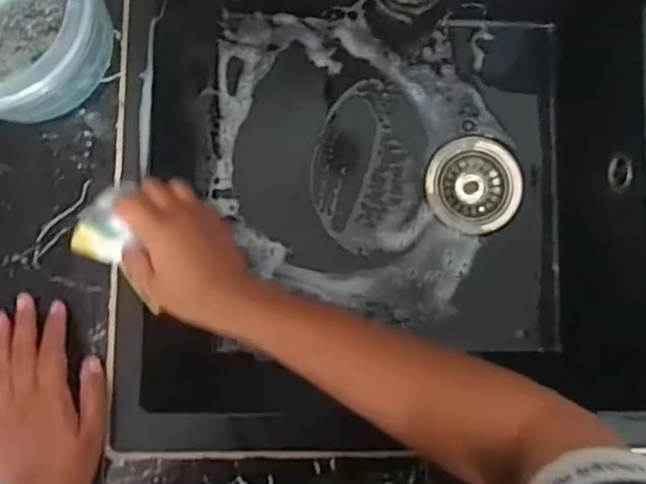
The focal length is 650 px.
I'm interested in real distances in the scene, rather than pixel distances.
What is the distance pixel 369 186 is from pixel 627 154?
276mm

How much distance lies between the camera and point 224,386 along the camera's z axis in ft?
2.09

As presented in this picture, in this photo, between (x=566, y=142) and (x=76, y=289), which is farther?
(x=566, y=142)

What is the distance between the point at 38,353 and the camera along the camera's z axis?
53.2cm

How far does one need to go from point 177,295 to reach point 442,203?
14.22 inches

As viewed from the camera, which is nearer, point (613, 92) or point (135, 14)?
point (135, 14)

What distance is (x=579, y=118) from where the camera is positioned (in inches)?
27.37

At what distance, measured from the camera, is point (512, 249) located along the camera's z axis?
3.889 ft

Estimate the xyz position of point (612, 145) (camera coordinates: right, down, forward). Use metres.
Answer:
(0.287, -0.096, 0.622)

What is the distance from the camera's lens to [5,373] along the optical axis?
0.53m

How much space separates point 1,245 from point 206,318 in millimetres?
194

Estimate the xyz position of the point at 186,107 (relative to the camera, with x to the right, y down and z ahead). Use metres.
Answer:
(-0.144, -0.147, 0.708)

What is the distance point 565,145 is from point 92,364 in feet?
1.75

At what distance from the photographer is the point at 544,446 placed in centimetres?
38.8

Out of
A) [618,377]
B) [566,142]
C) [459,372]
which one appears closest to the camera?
[459,372]

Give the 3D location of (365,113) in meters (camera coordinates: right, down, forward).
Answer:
(0.051, -0.149, 0.737)

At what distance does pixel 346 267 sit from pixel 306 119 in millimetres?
172

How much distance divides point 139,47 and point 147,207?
0.513ft

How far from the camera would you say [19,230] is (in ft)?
1.82

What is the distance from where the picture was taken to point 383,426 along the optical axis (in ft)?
1.47

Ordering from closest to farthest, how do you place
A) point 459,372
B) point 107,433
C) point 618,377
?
point 459,372
point 107,433
point 618,377

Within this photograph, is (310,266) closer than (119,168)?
No

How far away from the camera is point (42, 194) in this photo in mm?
555
